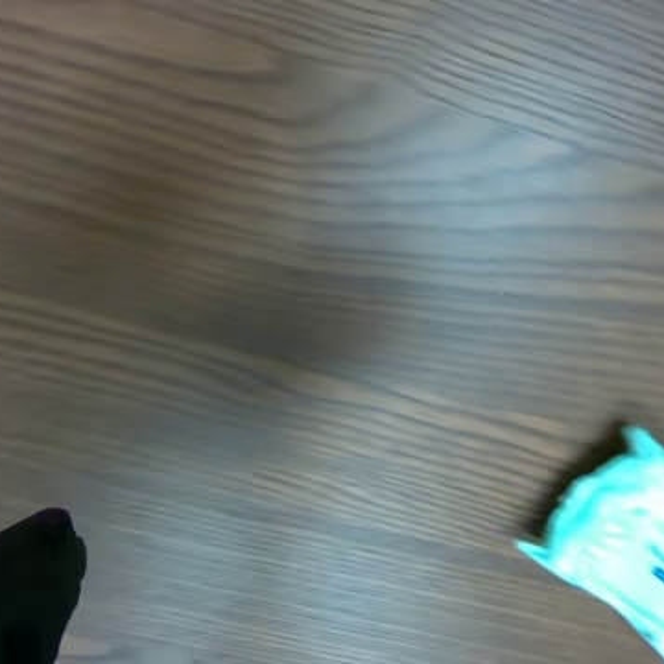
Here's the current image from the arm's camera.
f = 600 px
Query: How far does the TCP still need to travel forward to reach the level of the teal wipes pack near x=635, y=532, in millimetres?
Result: approx. 137 millimetres
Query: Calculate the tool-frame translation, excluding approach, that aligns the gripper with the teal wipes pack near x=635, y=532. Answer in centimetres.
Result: right 12.2 centimetres, down 13.2 centimetres
